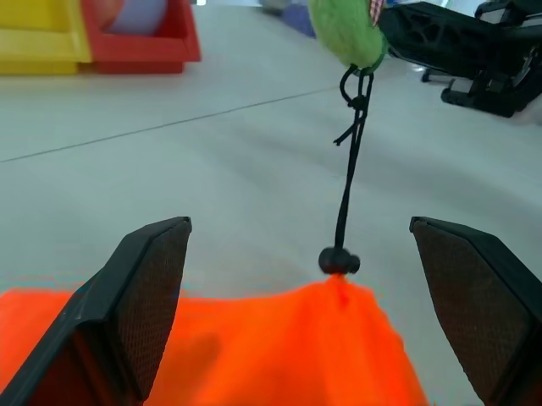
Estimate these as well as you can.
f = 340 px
> Is the spot at pixel x=81, y=296 less than 2 inches out from the lens?
nope
> Where along the depth axis is the spot at pixel x=152, y=349, counting from the camera?
around 2.8 inches
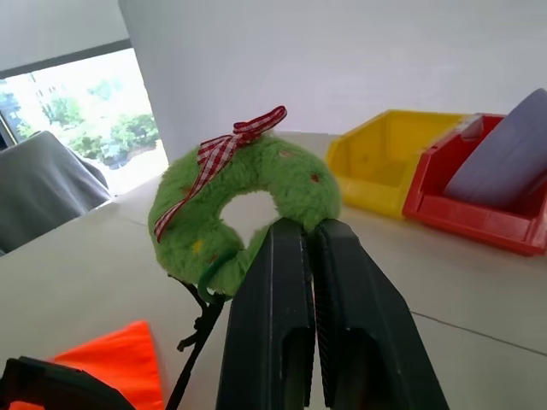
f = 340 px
> Is the spot at pixel x=330, y=395 less than 4 inches out from the lens?
yep
> Where along the depth axis is the spot at pixel x=535, y=108, counting from the camera?
around 12.4 inches
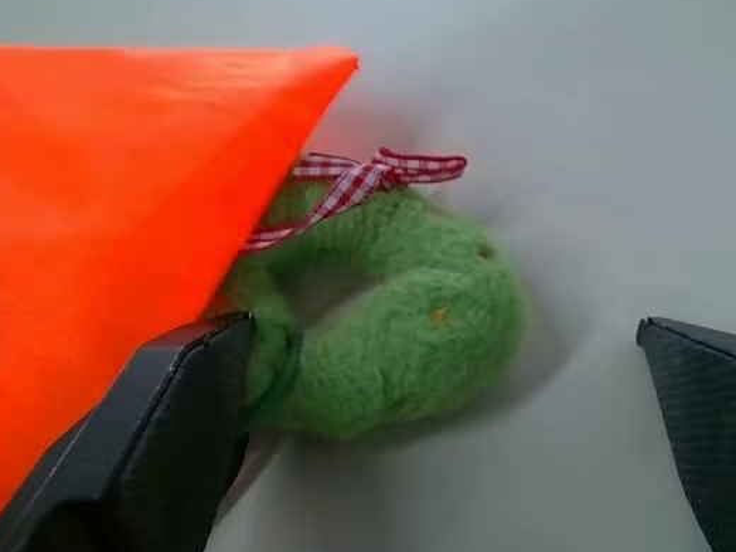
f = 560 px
> Is the round green tag at x=411, y=317 less than 1.6 inches out from the lens?
nope
> Where along the depth axis is the spot at pixel x=256, y=462, counting from the camera?
around 4.2 inches
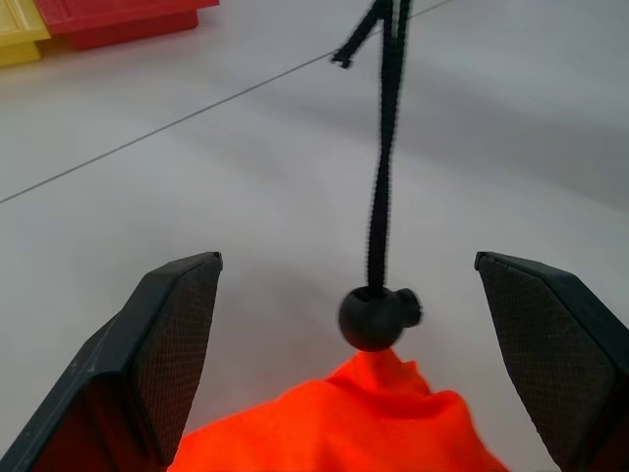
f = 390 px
> Is the round black toggle at x=372, y=317 less than 10 inches out from the lens?
yep
> Where along the depth axis is the spot at pixel x=288, y=307, counting from the camera?
around 6.4 inches
